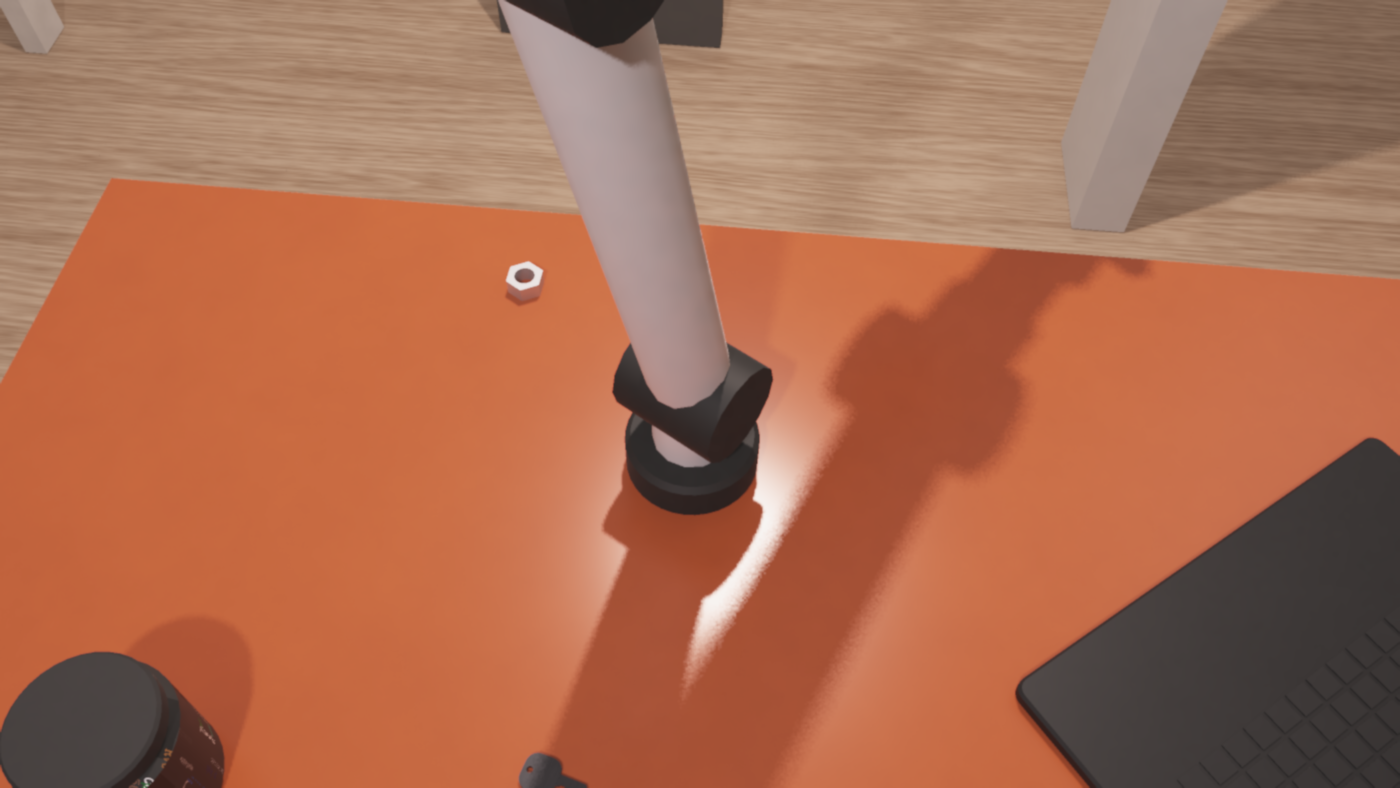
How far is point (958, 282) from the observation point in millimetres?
933

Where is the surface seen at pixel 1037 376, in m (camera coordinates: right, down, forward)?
(0.253, -0.013, 0.881)

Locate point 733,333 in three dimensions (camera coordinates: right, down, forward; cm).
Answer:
(2.6, -4.6, 90.1)

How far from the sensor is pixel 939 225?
1981 mm

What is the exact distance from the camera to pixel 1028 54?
2.242 m

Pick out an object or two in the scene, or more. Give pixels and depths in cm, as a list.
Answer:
- nut [524,274]: 92.4 cm

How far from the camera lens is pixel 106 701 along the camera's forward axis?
2.042 feet

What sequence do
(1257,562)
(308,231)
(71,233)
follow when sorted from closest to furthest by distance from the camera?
(1257,562) → (308,231) → (71,233)

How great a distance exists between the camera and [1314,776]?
697mm

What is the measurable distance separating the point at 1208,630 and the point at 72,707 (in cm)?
67.1

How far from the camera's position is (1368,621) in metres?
0.756

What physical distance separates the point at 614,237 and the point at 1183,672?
18.18 inches

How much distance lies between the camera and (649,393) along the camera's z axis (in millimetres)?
735

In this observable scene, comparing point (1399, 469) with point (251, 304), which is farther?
point (251, 304)

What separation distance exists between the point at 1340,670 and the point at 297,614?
66.4 cm

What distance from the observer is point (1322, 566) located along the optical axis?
77.9 cm

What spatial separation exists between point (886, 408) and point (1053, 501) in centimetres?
13.4

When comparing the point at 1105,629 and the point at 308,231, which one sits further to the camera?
the point at 308,231
